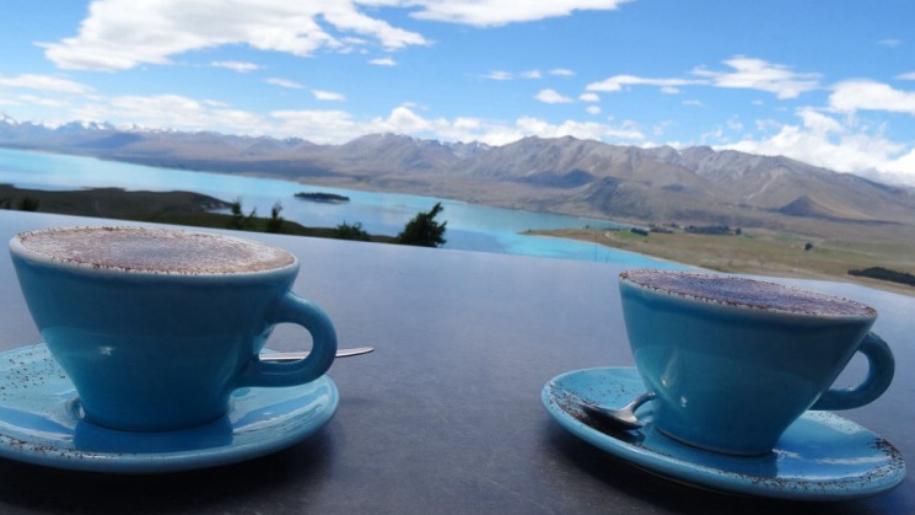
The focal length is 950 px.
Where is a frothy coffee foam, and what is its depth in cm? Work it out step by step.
Pixel: (155, 250)
Edge pixels: (17, 237), (295, 259)
Apparent size = sqrt((295 - 17)^2 + (259 - 237)^2) = 279 px
Physical size: about 11.6 cm
Depth = focal length * physical size / apparent size = 950 * 11.6 / 279 = 39.5 cm
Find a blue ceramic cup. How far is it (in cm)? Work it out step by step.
Pixel: (165, 318)
Edge pixels: (25, 296), (334, 348)
Apparent size = sqrt((334 - 25)^2 + (348 - 296)^2) = 313 px
Physical size: about 12.4 cm
Depth = focal length * physical size / apparent size = 950 * 12.4 / 313 = 37.6 cm
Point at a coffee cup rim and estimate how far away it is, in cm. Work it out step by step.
Pixel: (136, 272)
Edge pixels: (9, 247), (299, 267)
Apparent size = sqrt((299 - 9)^2 + (267 - 247)^2) = 291 px
Physical size: about 11.0 cm
Depth = focal length * physical size / apparent size = 950 * 11.0 / 291 = 35.9 cm
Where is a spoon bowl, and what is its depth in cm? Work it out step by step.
Pixel: (619, 413)
Edge pixels: (581, 409), (656, 396)
Apparent size = sqrt((656 - 581)^2 + (409 - 396)^2) = 76 px
Physical size: about 3.5 cm
Depth = focal length * physical size / apparent size = 950 * 3.5 / 76 = 43.8 cm
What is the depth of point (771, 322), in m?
0.391
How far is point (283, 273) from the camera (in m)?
0.387
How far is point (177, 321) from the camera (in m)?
0.363
